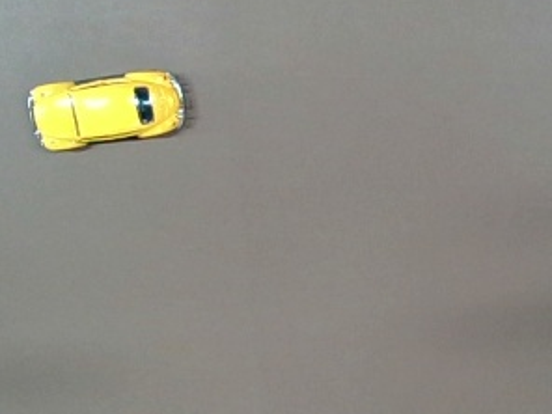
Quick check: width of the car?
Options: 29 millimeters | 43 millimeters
43 millimeters
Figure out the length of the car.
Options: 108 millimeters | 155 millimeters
108 millimeters
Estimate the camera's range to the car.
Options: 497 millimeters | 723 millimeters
497 millimeters
